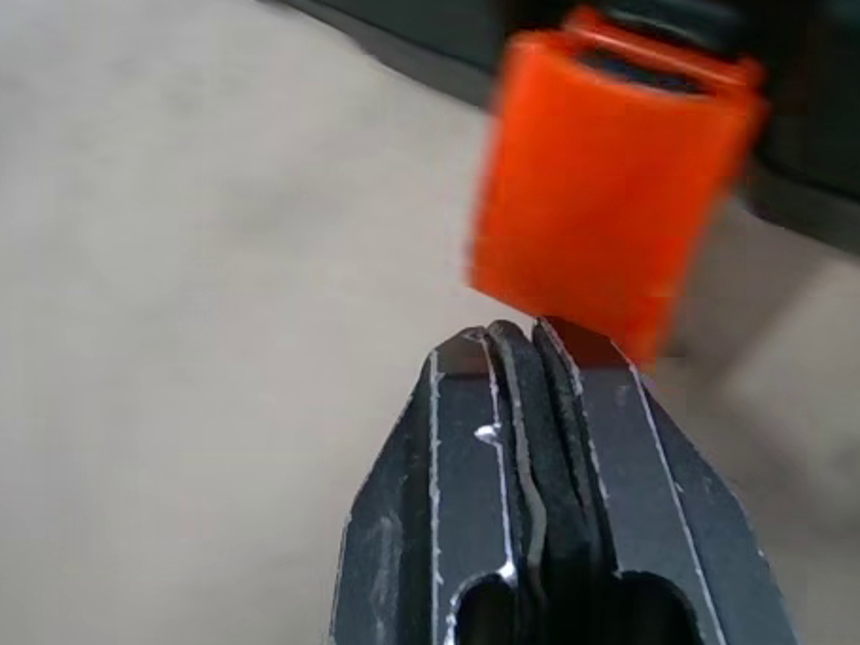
Does the latch measure less than 1.3cm from side to side?
Options: No | Yes
Answer: No
What's the distance from my viewpoint to the latch?
Options: 35.1cm | 4.0cm | 8.2cm | 17.0cm
Answer: 8.2cm
